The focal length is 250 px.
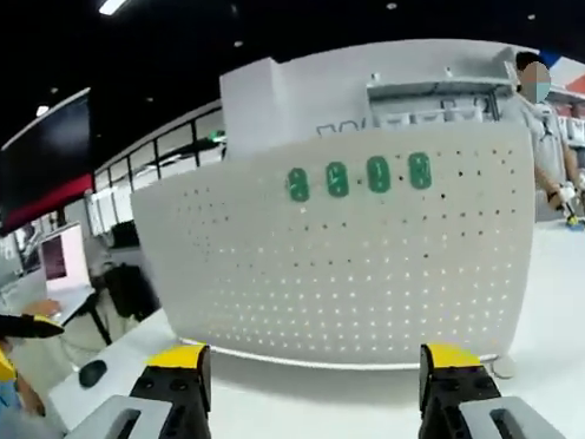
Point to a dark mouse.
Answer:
(92, 373)

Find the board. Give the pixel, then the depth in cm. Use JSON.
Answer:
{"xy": [346, 269], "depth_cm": 33.2}

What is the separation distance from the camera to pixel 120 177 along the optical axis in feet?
15.752

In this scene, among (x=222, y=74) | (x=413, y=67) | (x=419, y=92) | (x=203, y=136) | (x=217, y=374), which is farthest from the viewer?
(x=203, y=136)

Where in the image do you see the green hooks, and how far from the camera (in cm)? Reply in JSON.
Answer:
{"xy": [378, 175], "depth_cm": 29.0}

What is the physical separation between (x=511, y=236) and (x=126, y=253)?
3.185 metres

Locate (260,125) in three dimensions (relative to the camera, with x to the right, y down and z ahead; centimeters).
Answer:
(-38.5, -107.7, 272.4)

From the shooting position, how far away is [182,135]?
13.205 feet

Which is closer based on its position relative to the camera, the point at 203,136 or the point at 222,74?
the point at 222,74

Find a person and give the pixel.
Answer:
[540,139]

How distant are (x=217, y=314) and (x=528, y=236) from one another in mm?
544

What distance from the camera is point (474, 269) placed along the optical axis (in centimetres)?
26.6

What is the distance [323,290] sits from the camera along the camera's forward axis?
352 millimetres

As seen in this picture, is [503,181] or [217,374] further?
[217,374]

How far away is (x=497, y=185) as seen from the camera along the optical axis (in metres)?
0.235

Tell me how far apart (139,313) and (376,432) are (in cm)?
295.6

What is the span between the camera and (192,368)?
3.21 inches

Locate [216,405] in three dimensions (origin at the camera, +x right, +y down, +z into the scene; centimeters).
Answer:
(-13.6, 30.7, 32.0)

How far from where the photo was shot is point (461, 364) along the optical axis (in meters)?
0.071

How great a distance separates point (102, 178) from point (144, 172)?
1.712 m

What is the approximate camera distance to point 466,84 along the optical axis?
169.9cm
